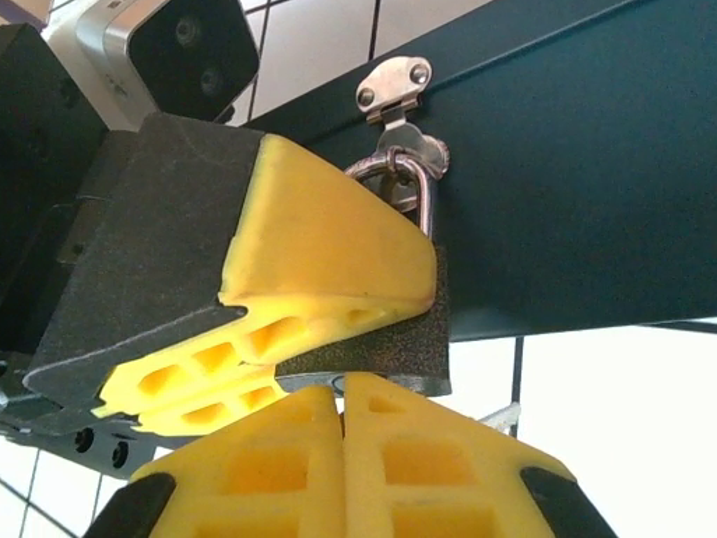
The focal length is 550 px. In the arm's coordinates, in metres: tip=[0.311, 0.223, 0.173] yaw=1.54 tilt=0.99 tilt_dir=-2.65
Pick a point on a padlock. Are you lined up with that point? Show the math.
Padlock: pixel (407, 352)
Where the gripper would land, going straight down: (598, 404)
Offset right in the picture ≈ 0.010 m, after correcting for the viewing angle (in raw pixels, the point is left of the landing spot)
Offset up in the picture ≈ 0.009 m
Picture right, in the arm's axes = (cos(yaw), sin(yaw)) = (cos(1.54), sin(1.54)) = (0.031, 1.000)
Picture up, in the arm's axes = (-sin(yaw), cos(yaw)) = (-1.000, 0.031)
Move = offset right × picture right + offset up × picture up = 0.010 × (0.031, 1.000) + 0.009 × (-1.000, 0.031) = (-0.009, 0.010) m
Goal = tip + move = (0.311, 0.223) + (-0.009, 0.010) = (0.302, 0.233) m
Length of the move = √((-0.009)² + 0.010²) = 0.013 m
Lined up (within 0.02 m)? 0.013 < 0.02, so yes
